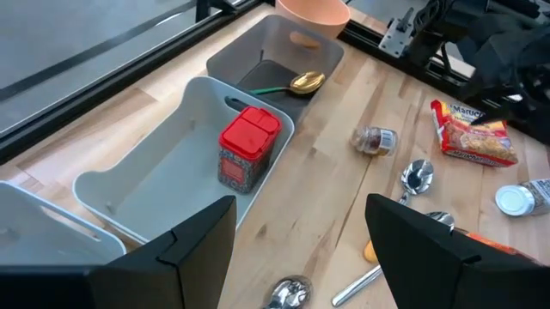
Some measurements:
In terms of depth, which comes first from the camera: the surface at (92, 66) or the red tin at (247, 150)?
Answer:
the red tin at (247, 150)
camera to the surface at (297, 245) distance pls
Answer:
32.3 centimeters
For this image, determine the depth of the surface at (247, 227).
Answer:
32.3 centimeters
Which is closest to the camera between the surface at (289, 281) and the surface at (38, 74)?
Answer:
the surface at (289, 281)
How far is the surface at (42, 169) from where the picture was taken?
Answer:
30.7 centimeters
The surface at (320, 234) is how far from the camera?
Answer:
33.7 centimeters
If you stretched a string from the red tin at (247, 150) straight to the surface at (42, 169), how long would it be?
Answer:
23.6 centimeters
